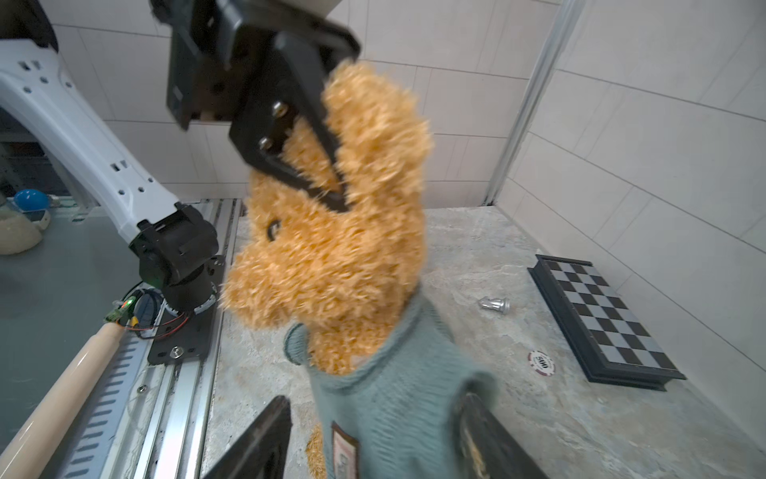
> Locate the teddy bear relative to the gripper fingertips. Express the answer as x, y, z in meters on the camera axes x forward, y left, z up.
[0.035, 0.020, 0.045]
